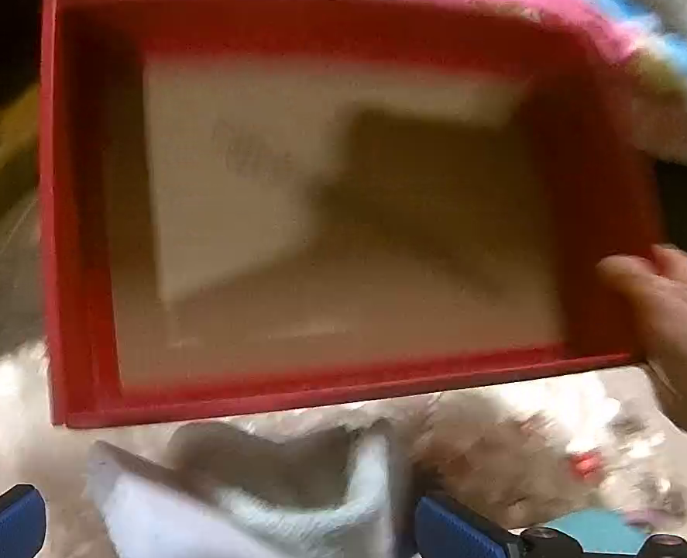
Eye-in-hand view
Point (677,546) closer than 4 centimeters to the lens? Yes or no? no
Point (290,243) closer than 50 centimeters to the lens? Yes or no? yes
Point (412,147) closer than 10 centimeters to the lens? Yes or no? no
